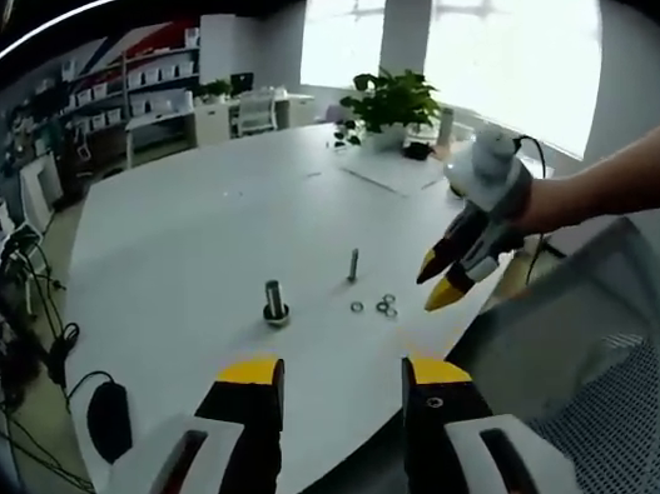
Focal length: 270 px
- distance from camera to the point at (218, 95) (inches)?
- Approx. 116.4 in.
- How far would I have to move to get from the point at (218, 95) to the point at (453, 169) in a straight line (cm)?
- Approx. 376.8 cm.
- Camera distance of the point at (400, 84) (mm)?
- Approx. 891 mm.
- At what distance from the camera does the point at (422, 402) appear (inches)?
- Approx. 2.7 in.
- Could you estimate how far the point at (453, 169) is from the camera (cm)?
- Approx. 22.0 cm.
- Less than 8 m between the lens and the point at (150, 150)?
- Yep.
